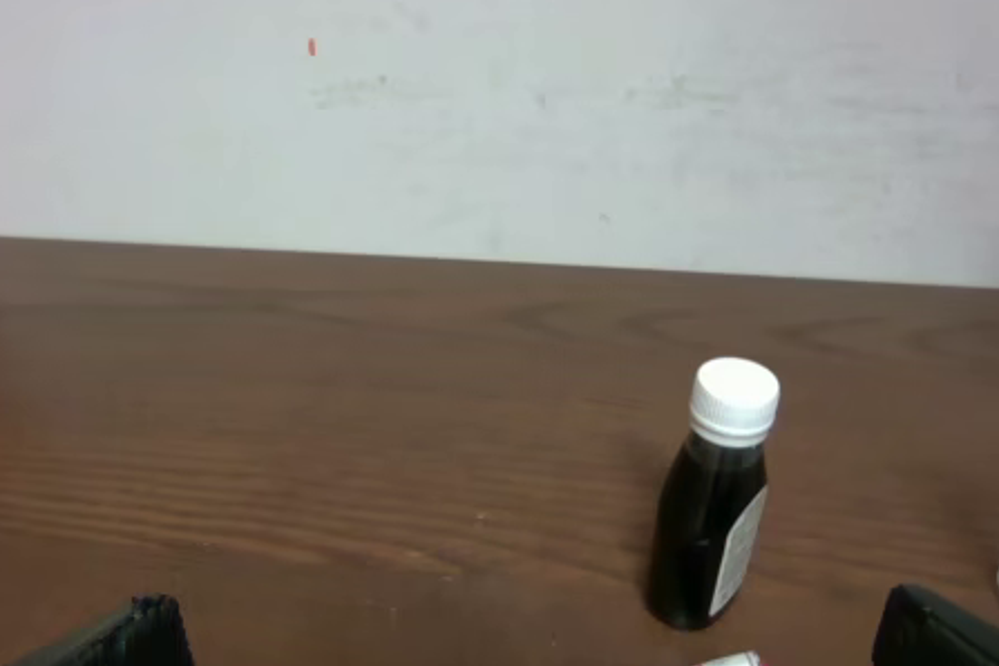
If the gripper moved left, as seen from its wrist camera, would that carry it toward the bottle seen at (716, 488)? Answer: no
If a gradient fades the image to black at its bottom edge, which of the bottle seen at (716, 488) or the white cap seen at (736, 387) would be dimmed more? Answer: the bottle
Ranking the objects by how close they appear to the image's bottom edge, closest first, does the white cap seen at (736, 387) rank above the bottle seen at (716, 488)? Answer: no
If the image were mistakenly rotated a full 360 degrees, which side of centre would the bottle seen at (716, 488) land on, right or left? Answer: right
